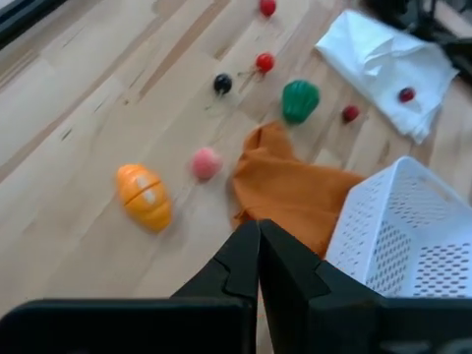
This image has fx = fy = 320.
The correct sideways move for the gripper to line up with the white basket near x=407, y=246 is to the right.
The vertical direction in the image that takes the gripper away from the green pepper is down.
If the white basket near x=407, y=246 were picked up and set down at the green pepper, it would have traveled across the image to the left.
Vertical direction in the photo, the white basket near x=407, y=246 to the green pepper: up.
